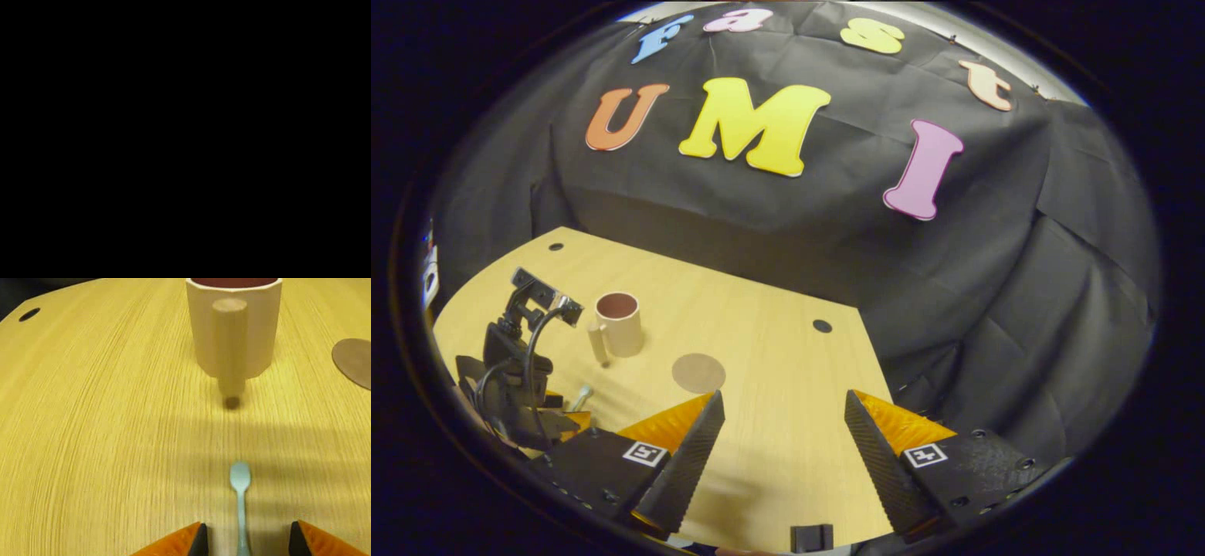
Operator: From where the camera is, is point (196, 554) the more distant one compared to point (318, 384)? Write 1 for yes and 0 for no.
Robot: 0
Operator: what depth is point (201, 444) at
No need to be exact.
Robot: 18 cm
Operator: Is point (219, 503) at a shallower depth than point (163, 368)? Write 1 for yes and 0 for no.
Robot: 1
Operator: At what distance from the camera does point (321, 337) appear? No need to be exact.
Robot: 23 cm
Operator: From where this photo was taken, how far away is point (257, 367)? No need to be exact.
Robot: 20 cm
